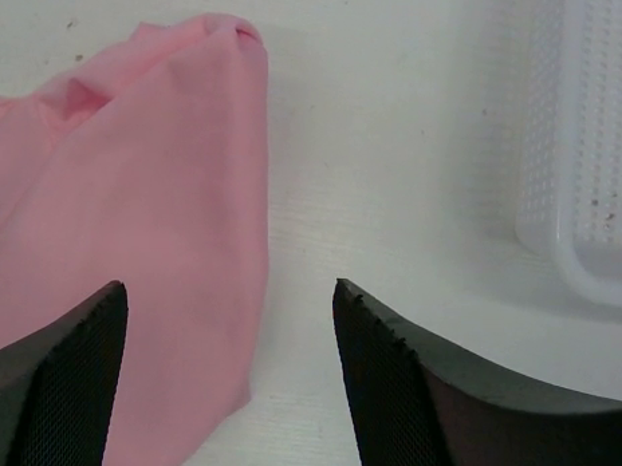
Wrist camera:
Input: Please estimate how far the pink fabric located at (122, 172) lies ahead of the gripper tips along its pointing axis.
Output: Roughly 6.3 inches ahead of the tips.
Input: Left or right of the claw is the basket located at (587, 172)?
Output: Right, judging by the image.
Input: How far past the fingertips, in the pointing direction, is the basket?
Output: 8.5 inches in the pointing direction.
Input: Is the gripper more to the left than the pink fabric is? (yes/no)
Output: No
